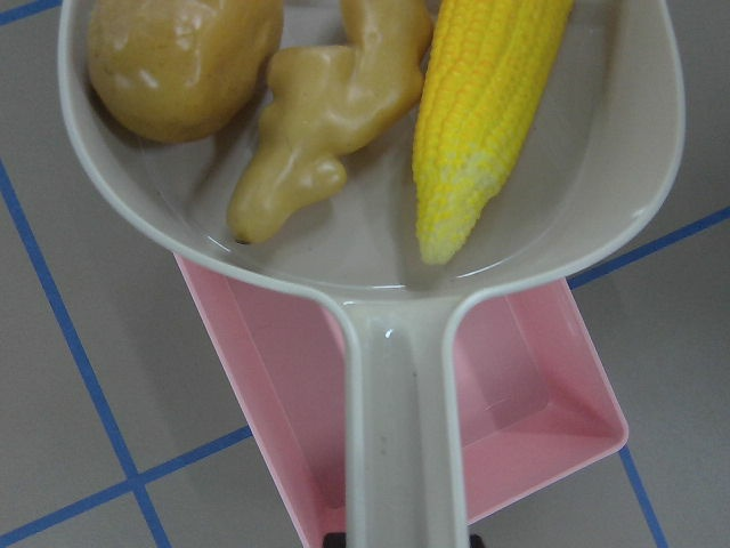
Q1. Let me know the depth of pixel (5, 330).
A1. About 43.3 cm.

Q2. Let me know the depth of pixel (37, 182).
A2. About 43.8 cm.

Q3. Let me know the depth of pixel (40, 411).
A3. About 43.4 cm.

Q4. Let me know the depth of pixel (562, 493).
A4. About 48.3 cm.

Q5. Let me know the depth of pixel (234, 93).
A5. About 17.9 cm.

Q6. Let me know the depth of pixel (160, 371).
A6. About 44.5 cm.

